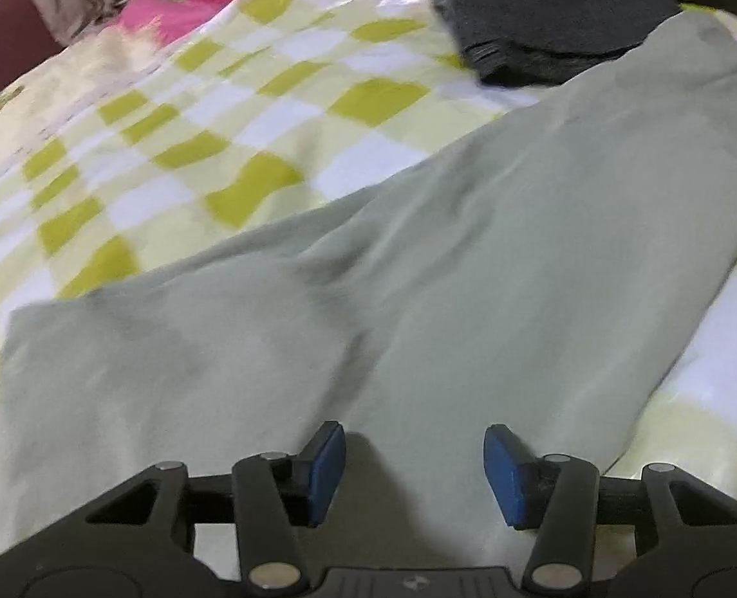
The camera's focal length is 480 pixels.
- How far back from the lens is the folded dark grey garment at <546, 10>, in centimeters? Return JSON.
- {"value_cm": 33.6}
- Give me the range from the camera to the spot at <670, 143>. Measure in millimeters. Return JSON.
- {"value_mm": 202}
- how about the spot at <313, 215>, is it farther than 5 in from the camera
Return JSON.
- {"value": true}
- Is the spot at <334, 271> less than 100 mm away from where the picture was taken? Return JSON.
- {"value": false}
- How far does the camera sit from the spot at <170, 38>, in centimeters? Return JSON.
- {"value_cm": 55.2}
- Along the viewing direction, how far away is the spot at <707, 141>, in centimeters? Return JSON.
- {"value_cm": 19.7}
